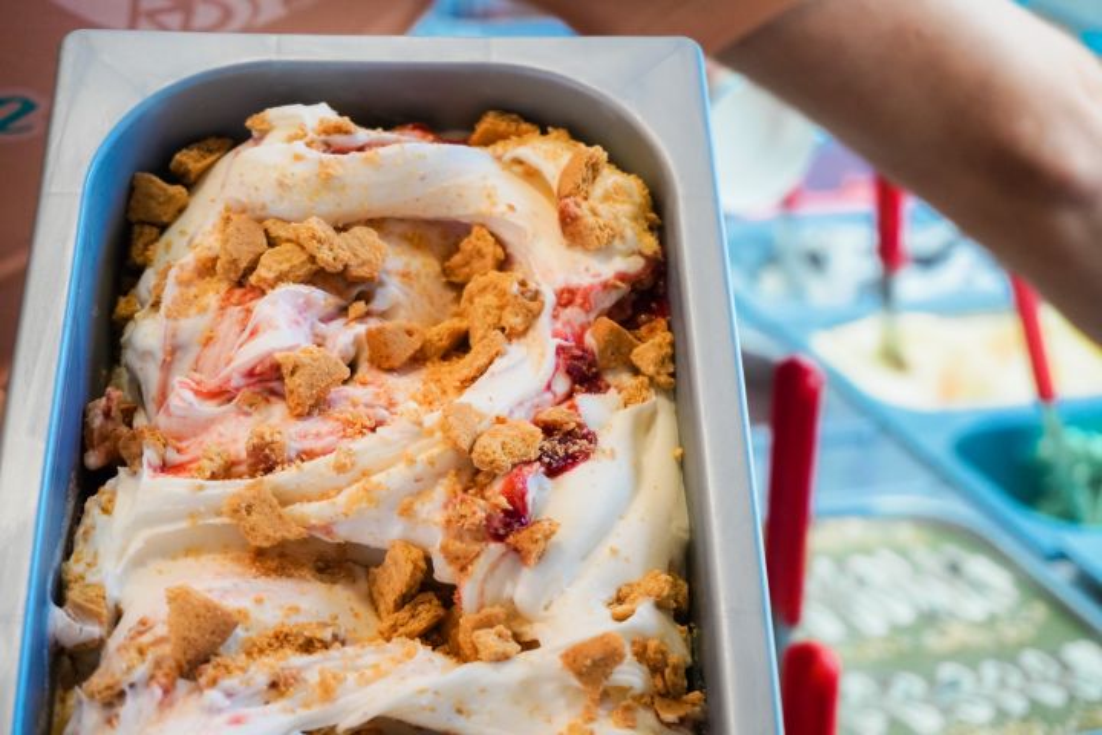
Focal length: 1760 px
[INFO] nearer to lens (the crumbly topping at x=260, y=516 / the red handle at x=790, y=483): the crumbly topping
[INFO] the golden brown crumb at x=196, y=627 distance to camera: 458 mm
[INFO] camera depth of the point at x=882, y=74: 597 mm
